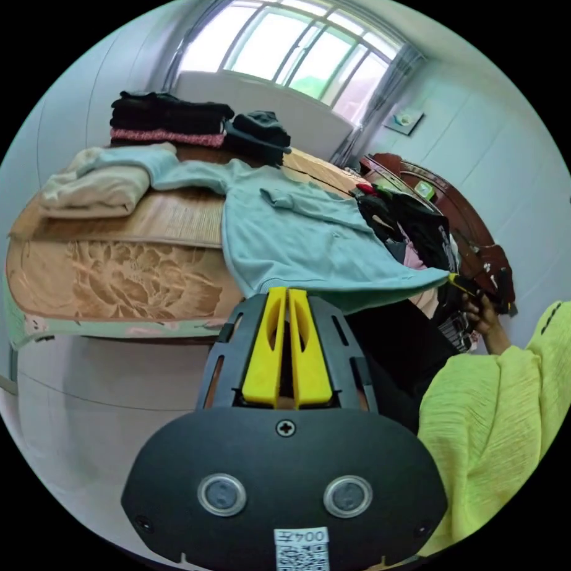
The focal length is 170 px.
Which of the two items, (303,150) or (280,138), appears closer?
(280,138)

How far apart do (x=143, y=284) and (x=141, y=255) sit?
56 millimetres

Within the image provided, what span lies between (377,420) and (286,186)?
772 millimetres

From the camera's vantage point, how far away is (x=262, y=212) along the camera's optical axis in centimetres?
44.3

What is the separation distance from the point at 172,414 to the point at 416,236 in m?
1.483

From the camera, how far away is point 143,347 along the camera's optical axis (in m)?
0.610

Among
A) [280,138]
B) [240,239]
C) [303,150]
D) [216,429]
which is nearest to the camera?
[216,429]

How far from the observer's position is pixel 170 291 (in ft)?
0.999

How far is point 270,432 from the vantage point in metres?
0.043

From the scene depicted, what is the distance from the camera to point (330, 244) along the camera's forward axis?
48.5cm

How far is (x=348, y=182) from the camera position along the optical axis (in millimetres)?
1439

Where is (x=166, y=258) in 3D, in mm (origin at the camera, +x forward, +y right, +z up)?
(286, -225, 54)

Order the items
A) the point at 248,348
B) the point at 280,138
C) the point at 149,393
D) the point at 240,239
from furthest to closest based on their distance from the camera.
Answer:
the point at 280,138
the point at 149,393
the point at 240,239
the point at 248,348

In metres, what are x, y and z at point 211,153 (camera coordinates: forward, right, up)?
(0.648, -0.344, 0.623)

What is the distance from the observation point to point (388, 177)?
1689 millimetres

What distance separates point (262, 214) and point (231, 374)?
1.419 feet

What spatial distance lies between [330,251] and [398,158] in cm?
242.1

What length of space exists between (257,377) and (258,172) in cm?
76.7

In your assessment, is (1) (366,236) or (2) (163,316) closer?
(2) (163,316)

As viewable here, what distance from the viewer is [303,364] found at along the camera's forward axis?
72mm

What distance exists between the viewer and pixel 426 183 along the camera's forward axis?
4.454 ft

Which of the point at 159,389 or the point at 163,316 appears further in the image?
the point at 159,389

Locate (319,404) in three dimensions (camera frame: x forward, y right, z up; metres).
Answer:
(0.059, 0.014, -0.047)
